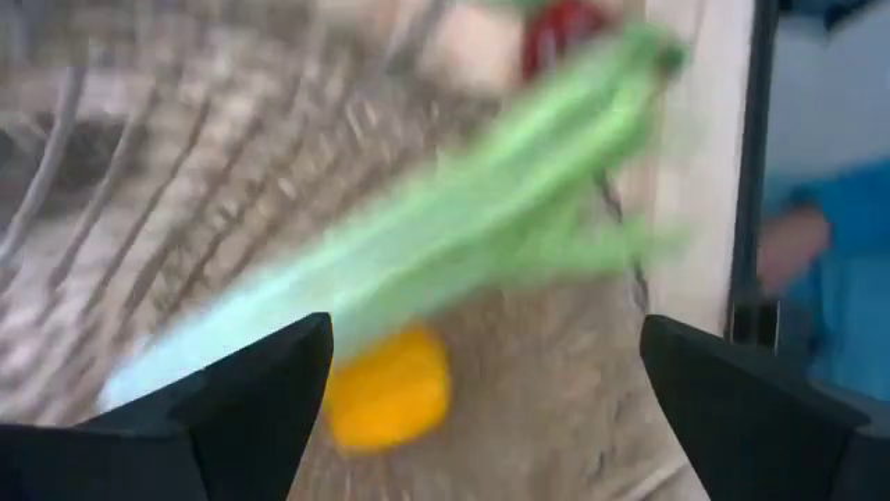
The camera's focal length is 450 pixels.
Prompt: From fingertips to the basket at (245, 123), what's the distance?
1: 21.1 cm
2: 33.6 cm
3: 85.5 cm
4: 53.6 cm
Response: 2

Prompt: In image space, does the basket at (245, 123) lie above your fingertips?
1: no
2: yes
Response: 2

